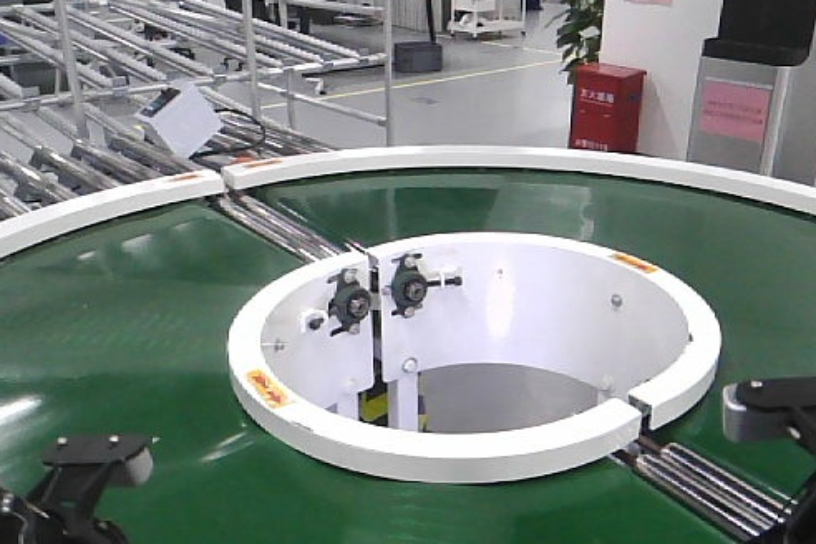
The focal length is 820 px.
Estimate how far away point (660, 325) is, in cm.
116.9
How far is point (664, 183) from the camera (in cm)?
169.8
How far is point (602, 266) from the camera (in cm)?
125.9
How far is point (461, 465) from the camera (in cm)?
80.6
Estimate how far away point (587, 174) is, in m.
1.76
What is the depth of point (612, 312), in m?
1.26
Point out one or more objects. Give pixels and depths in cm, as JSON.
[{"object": "white inner conveyor ring", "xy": [448, 357], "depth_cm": 140.5}, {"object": "metal roller rack", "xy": [70, 65], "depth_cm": 227.3}, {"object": "white control box", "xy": [181, 121], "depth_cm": 203.4}, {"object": "black water dispenser", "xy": [743, 98], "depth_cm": 332.0}]
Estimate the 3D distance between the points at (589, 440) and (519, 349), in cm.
56.9
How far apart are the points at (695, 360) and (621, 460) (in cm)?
17.7
